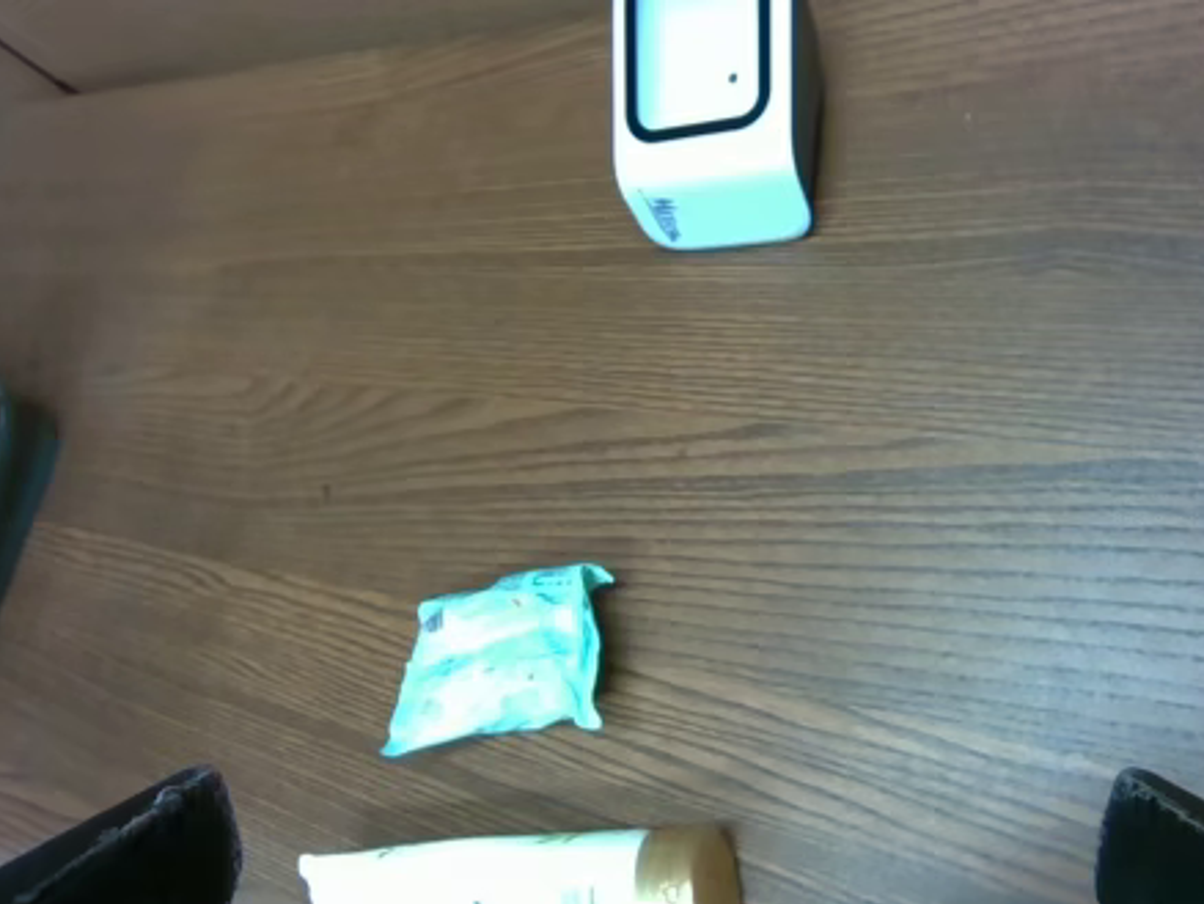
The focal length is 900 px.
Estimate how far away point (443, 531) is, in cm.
48.9
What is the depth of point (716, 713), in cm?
39.7
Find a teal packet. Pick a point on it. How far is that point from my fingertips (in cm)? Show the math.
Where the fingertips would meet: at (661, 818), depth: about 9.5 cm
Teal packet: at (501, 663), depth: about 41.7 cm
Ahead = object depth - fingertip depth = 41.7 - 9.5 = 32.2 cm
Right of the fingertips: about -7.5 cm
Down from the fingertips: about 4.6 cm
Straight-line distance = sqrt(ahead^2 + right^2 + down^2) = sqrt(32.2^2 + (-7.5)^2 + 4.6^2) = 33.4 cm
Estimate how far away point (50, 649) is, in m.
0.60
